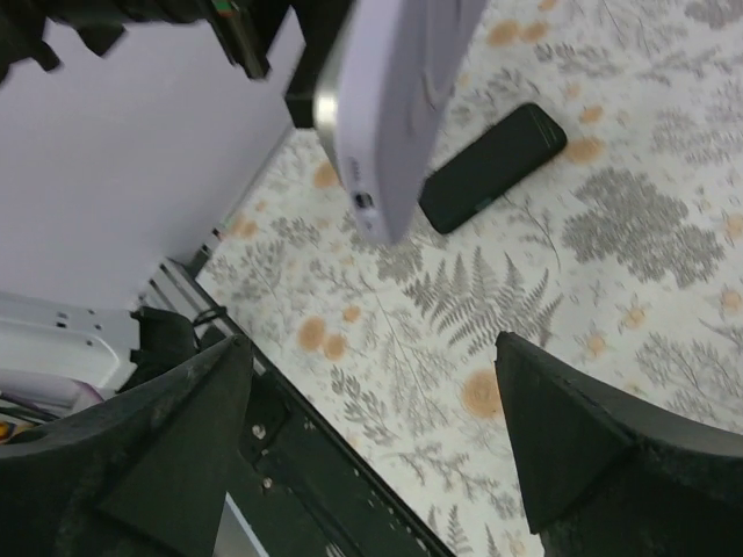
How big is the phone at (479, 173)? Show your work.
True size ≈ 15.0 cm
Edges: (425, 214), (553, 120)
Apparent size = sqrt((553 - 425)^2 + (214 - 120)^2) = 159 px
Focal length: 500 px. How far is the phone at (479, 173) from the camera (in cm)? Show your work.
Depth = focal length * true size / apparent size = 500 * 15.0 / 159 = 47.2 cm
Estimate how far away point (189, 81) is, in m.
0.71
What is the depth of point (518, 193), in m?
0.47
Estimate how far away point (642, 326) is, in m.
0.37
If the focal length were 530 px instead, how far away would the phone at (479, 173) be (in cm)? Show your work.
Depth = focal length * true size / apparent size = 530 * 15.0 / 159 = 50.0 cm
